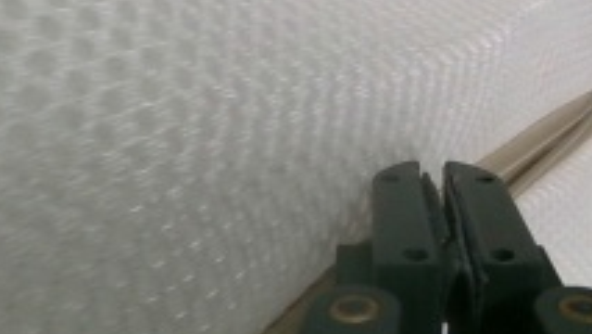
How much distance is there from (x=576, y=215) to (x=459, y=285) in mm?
113

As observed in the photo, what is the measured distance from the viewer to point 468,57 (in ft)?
0.520

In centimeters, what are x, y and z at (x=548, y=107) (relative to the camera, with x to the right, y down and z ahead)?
(8.0, -1.9, 18.4)

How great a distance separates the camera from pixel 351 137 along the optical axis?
133mm

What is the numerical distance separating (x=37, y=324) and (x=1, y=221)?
0.017 metres

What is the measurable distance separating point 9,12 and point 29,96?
0.013 metres

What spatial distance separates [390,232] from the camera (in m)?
0.086

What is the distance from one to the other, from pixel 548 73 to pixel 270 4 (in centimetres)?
10.1

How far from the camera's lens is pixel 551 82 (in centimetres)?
18.3

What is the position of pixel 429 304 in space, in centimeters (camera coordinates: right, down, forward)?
(1.8, 1.8, 7.8)

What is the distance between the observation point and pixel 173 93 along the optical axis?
114mm

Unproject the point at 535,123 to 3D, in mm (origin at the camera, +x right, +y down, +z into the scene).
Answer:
(74, -13, 179)

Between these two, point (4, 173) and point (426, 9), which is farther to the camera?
point (426, 9)

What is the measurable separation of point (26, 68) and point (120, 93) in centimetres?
1.5

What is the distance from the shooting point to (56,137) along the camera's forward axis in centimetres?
10.3

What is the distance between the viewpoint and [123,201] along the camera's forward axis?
0.355ft

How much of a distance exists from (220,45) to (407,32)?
0.171 feet

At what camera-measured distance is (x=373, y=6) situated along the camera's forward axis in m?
0.145

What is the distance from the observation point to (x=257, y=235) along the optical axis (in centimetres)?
12.4

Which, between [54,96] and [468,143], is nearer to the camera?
[54,96]

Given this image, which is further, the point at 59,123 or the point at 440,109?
the point at 440,109
